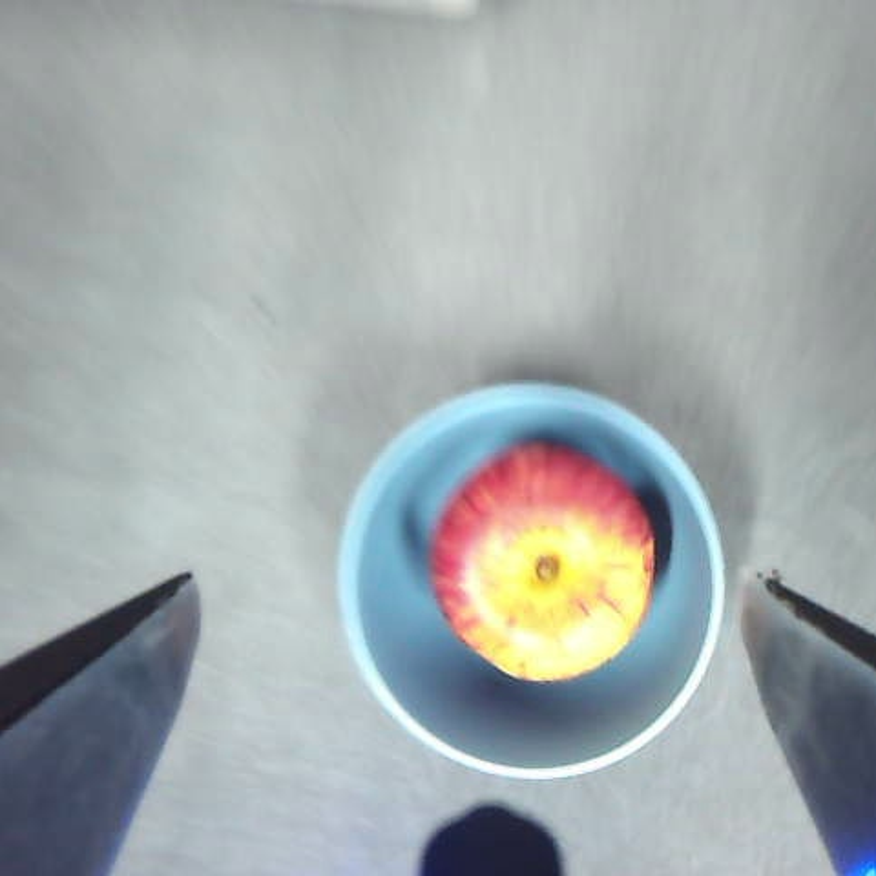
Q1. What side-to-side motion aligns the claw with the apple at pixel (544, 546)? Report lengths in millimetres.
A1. 22 millimetres right.

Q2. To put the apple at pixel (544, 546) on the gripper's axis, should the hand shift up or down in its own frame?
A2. Down.

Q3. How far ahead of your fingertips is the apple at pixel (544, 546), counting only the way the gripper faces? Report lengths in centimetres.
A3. About 12.6 centimetres.

